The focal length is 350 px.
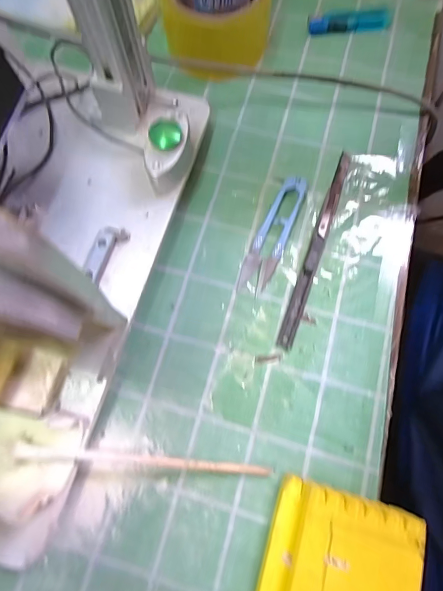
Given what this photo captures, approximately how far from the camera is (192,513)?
0.22 m

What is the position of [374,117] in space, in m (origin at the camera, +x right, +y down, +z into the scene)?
(0.136, -0.158, 0.309)

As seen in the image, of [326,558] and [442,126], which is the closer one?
[326,558]

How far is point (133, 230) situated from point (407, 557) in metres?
0.26

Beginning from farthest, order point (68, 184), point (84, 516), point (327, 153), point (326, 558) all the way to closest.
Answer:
point (327, 153) → point (68, 184) → point (84, 516) → point (326, 558)

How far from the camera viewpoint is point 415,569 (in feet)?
0.63

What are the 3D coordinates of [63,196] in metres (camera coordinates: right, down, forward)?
(-0.121, -0.075, 0.265)

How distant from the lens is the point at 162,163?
0.803 feet

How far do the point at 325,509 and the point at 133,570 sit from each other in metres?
0.12

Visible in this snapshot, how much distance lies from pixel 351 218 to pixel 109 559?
0.29 metres

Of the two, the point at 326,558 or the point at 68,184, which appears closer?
the point at 326,558

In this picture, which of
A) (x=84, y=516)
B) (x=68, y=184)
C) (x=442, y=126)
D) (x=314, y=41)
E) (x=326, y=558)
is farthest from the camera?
(x=442, y=126)

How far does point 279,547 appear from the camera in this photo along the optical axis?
0.21m

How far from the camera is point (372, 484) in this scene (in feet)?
0.74

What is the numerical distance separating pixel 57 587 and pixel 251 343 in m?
0.19

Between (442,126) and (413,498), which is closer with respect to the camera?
(413,498)

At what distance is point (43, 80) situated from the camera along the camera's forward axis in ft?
0.94

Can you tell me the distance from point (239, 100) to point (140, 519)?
1.111ft

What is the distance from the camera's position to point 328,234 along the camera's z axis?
0.28m

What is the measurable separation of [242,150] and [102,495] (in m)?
0.28

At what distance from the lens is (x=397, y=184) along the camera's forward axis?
0.955 feet

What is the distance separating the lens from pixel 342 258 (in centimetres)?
27.2

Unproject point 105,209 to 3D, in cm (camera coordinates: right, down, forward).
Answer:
(-8.7, -6.5, 26.1)
